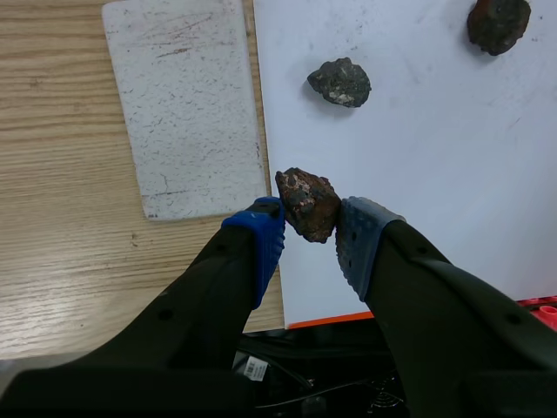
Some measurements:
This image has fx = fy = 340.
Depth estimate for the white paper seen at (418,148), please.
[A] 32.6 cm
[B] 18.1 cm
B
Is the reddish-brown mineral seen at (305,196) in excess of 7 cm from the lens?
[A] No
[B] Yes
B
What's the depth to pixel (325,123)?
[A] 17.4 cm
[B] 24.6 cm
A
How far away from the viewer does pixel (173,194) sit?
[A] 5.0 cm
[B] 16.6 cm
[C] 9.1 cm
B
What distance is there between the white streak plate seen at (184,104) and the white paper seen at (418,148)?
[A] 12.0 cm
[B] 2.7 cm
[C] 5.7 cm
[D] 1.3 cm
A
Can you see whether the white streak plate seen at (184,104) or pixel (254,271) is farther from the camera?
[A] the white streak plate seen at (184,104)
[B] pixel (254,271)
A
